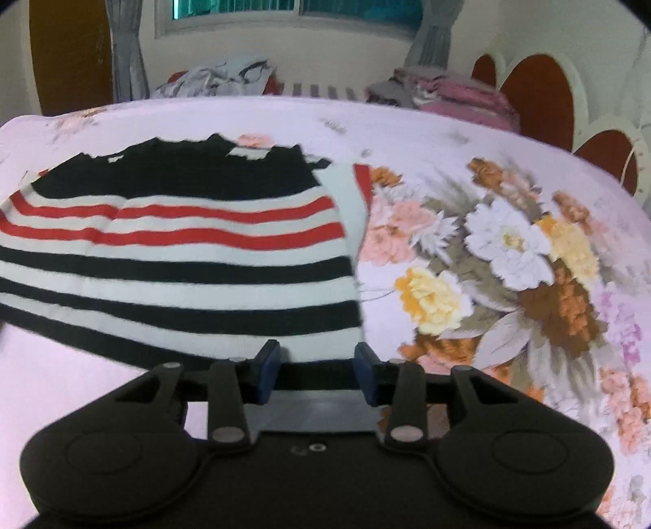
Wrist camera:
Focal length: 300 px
Input: Based on this photo, what's the distance between the surface at [248, 209] and the surface at [377, 264] (inches)?
Output: Around 4.7 inches, point to point.
Input: Based on this photo, what's the distance between the surface at [252, 256] and the surface at [374, 419] (inches)?
Output: Around 5.4 inches, point to point.
Input: Based on this photo, what's the distance between the surface at [416, 58] and the surface at [190, 330] (inches)?
Output: Around 75.6 inches, point to point.
Input: Which is at less depth: the surface at [377, 264] or the surface at [190, 330]?
Output: That would be the surface at [190, 330].
